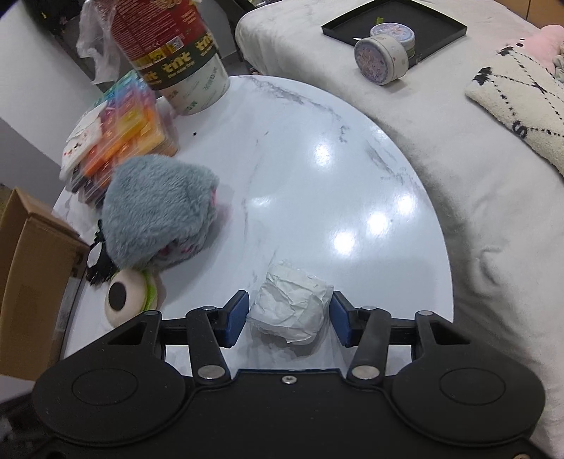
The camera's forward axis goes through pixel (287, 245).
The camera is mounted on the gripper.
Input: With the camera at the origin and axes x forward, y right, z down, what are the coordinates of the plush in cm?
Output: (15.8, -8.4, -1.6)
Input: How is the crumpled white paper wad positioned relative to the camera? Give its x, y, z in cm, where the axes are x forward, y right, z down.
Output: (12.6, 0.1, 4.0)
